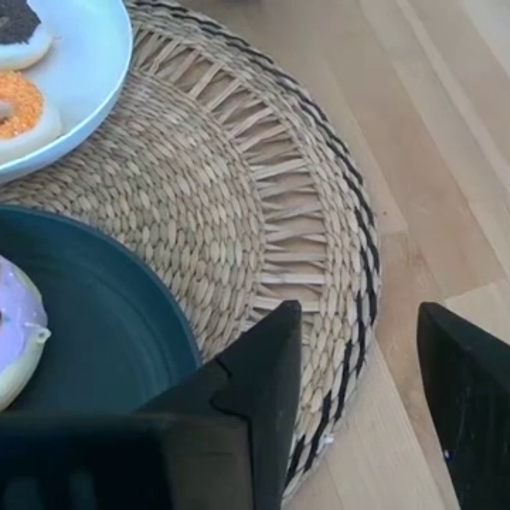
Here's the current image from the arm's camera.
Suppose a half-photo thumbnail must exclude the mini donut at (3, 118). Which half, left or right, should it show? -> right
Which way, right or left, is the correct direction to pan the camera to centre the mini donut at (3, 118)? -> left
